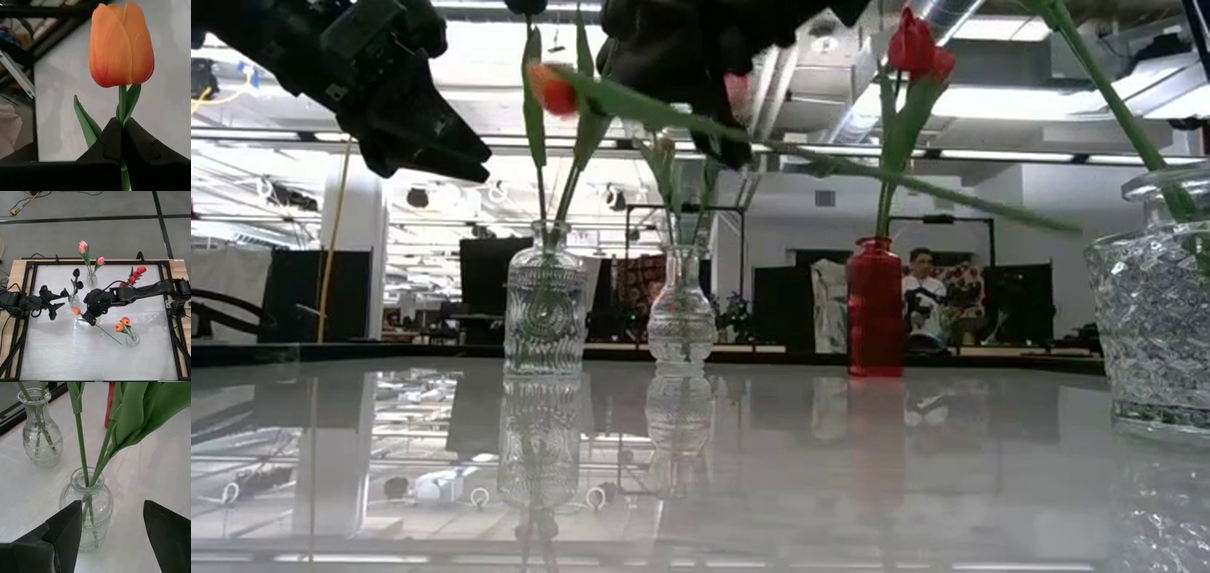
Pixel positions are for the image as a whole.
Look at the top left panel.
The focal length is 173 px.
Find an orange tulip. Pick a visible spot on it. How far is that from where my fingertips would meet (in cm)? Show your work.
Where the fingertips would meet: at (122, 126), depth ≈ 10.9 cm
Orange tulip: at (122, 43), depth ≈ 8.9 cm
Forward = object depth − fingertip depth = 8.9 − 10.9 = -2.0 cm
Right of the fingertips ≈ -0.2 cm
Down from the fingertips ≈ -4.6 cm
Total distance = √(forward² + right² + down²) = √((-2.0)² + (-0.2)² + (-4.6)²) = 5.0 cm
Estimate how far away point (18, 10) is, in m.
0.380
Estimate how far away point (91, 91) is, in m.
0.360
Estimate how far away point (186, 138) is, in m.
0.233
